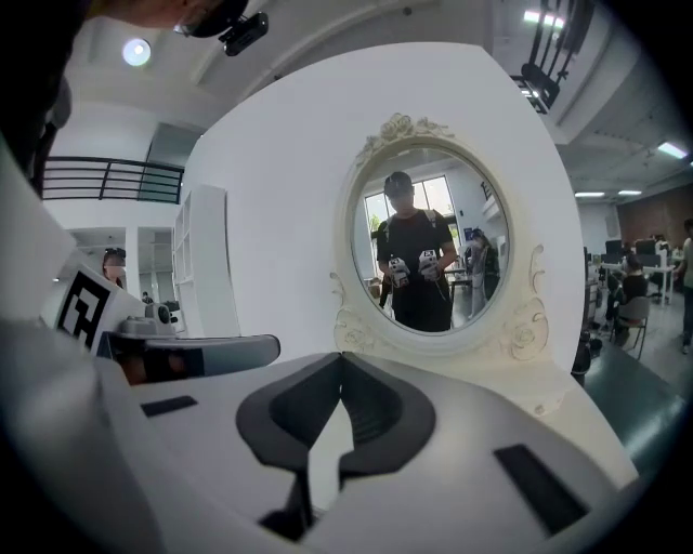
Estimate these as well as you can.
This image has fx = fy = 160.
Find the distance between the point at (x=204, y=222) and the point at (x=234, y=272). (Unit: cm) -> 40.3
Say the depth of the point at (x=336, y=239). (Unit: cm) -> 51.4
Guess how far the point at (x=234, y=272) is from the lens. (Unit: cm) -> 91.8
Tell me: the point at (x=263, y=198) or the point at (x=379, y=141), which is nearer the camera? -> point at (x=379, y=141)
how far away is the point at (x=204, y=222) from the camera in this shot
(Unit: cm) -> 84.5
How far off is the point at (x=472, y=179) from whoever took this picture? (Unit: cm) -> 33.4
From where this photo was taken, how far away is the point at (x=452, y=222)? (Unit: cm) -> 38.4
